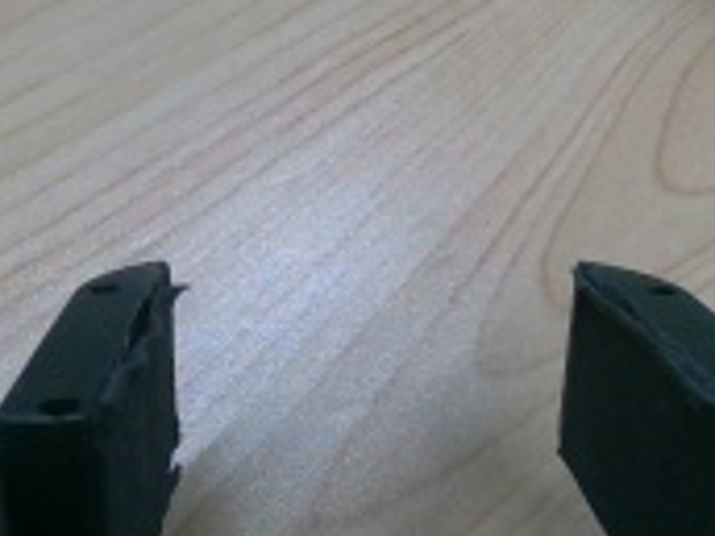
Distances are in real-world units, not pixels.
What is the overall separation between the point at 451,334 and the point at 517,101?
46 mm

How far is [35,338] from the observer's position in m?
0.121

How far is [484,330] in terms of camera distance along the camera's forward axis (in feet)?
0.413

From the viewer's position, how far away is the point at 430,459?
0.376 ft

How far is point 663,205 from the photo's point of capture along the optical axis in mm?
140

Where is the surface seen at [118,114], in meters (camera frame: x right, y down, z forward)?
(-0.039, -0.025, 0.144)

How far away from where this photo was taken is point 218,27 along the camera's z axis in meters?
0.157

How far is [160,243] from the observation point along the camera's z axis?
13.1 centimetres

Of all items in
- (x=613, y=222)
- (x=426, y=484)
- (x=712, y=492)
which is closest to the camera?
(x=712, y=492)

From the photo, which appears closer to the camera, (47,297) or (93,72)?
(47,297)

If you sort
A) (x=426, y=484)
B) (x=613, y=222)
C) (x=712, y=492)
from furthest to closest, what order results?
1. (x=613, y=222)
2. (x=426, y=484)
3. (x=712, y=492)

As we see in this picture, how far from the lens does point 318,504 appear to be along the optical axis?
0.110 meters

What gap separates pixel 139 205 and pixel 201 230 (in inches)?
0.42

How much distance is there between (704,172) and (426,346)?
55 mm

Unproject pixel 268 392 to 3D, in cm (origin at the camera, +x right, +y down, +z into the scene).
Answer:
(-1.2, 1.6, 11.8)

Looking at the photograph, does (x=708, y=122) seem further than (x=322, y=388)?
Yes

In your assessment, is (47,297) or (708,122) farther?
(708,122)

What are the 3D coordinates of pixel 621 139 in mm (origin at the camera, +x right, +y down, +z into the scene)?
(41, -20, 147)

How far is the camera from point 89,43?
15.3cm

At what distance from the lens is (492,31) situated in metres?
0.160

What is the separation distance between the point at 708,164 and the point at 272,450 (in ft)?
0.270

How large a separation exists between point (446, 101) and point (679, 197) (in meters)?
0.039
